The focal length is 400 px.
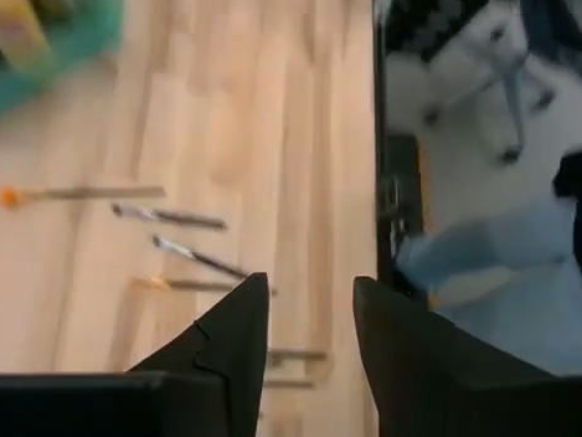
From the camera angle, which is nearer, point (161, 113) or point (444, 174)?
point (161, 113)

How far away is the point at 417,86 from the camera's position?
1780 mm

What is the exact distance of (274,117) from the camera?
0.563m

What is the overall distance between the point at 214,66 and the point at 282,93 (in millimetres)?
102

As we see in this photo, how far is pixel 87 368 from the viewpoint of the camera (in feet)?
1.350

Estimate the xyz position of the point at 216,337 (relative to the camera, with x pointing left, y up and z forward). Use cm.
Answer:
(1.3, -2.1, 7.0)

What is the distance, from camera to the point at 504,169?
5.890 ft

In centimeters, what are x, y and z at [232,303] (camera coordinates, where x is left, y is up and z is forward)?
(1.3, -1.8, 8.6)

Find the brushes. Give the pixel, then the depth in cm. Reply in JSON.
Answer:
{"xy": [173, 217], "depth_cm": 48.1}

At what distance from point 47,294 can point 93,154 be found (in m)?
0.169

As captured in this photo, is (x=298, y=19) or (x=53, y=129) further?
(x=298, y=19)

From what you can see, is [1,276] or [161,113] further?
[161,113]

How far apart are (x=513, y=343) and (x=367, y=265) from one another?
0.426 m

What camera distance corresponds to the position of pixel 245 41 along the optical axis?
0.581 metres

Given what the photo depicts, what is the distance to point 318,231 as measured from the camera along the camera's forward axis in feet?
1.765

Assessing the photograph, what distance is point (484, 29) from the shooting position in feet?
6.274

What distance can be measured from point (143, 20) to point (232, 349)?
0.587m

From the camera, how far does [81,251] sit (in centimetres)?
43.9
